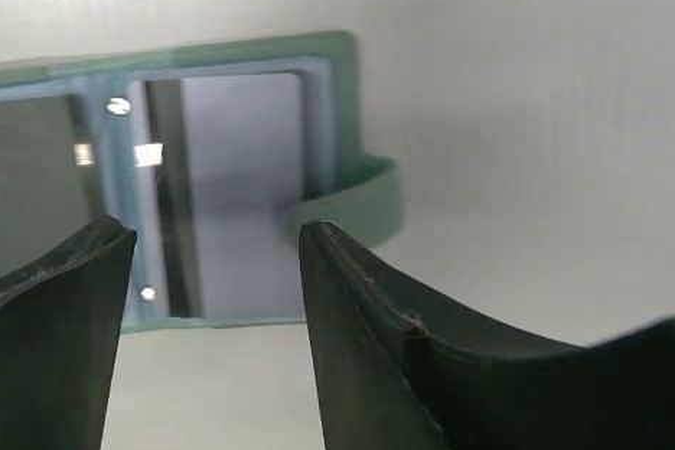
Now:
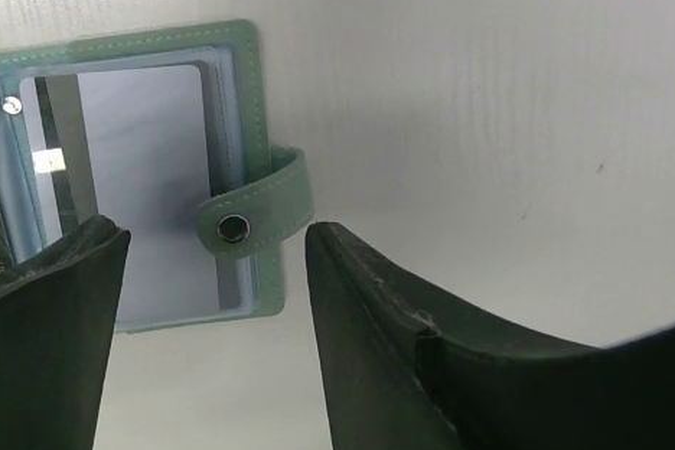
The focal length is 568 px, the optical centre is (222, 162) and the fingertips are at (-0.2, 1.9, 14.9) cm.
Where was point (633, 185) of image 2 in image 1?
out of view
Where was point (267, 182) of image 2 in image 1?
[359, 190]
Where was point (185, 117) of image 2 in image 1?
[282, 123]
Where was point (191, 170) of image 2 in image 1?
[284, 175]
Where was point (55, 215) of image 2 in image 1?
[154, 211]
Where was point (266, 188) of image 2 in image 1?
[357, 195]
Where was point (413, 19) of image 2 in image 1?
[516, 33]
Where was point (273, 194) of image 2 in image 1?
[364, 201]
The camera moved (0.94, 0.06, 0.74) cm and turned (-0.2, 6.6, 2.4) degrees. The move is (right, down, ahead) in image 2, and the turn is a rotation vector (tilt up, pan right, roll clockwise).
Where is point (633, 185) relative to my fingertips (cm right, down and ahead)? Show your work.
Same point in image 1: out of view, so can't triangulate
Depth ≈ 20.1 cm
Right of the camera ≈ 14.8 cm
Down from the camera ≈ 0.8 cm
From the fingertips = (right, down, depth) − fingertips = (14.8, 0.8, 20.1) − (-0.2, 1.9, 14.9) = (15.0, -1.1, 5.2) cm
Would the fingertips close on that exact spot? no
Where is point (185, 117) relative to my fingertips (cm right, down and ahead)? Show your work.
Same point in image 1: (282, 123)
Lens distortion: small
Corrected for the turn = (282, 123) rotated by (0.2, -6.6, -2.4) degrees = (215, 120)
Parallax in x = 215 − 185 = 30 px
Pixels from centre = 215 − 222 = -7 px
Depth = (focal length × move right − pixels from centre × move ahead) / parallax = (568 × 0.94 − (-7) × 0.74) / 30 = (533.92 − (-5.18)) / 30 = 539.1 / 30 = 18.0 cm
Right of the camera = (x − centre x) × depth / focal length = (185 − 222) × 18.0 / 568 = -1.2 cm
Down from the camera = (y − centre y) × depth / focal length = (117 − 162) × 18.0 / 568 = -1.4 cm
From the fingertips = (right, down, depth) − fingertips = (-1.2, -1.4, 18.0) − (-0.2, 1.9, 14.9) = (-1.0, -3.3, 3.1) cm
Would the fingertips close on that exact spot? no
